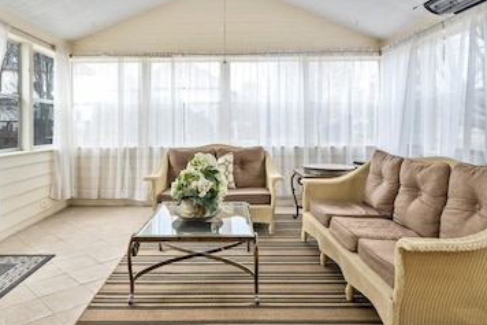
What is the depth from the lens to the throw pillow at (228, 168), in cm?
297.0
